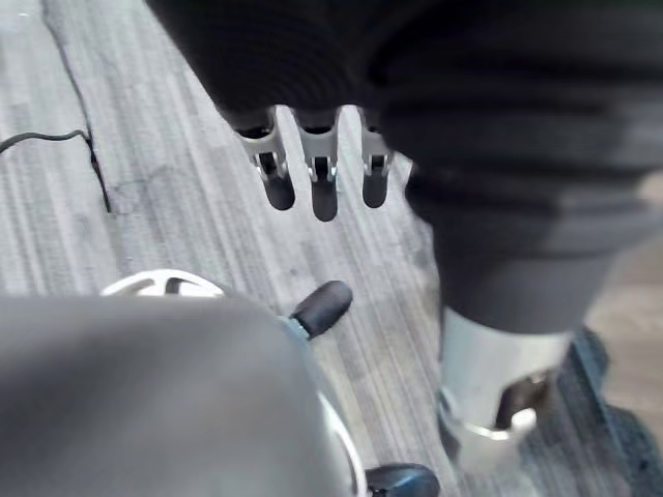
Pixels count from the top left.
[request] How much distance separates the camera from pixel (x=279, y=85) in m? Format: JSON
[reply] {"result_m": 0.073}
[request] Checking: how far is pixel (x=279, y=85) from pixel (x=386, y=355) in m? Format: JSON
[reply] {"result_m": 0.542}
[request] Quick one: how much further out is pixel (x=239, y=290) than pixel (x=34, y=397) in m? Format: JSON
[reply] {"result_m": 0.488}
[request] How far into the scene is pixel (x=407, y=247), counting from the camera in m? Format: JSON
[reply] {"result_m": 0.596}
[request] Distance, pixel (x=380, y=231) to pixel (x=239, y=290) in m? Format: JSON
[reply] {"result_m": 0.282}
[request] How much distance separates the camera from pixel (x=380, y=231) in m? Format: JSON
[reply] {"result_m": 0.597}
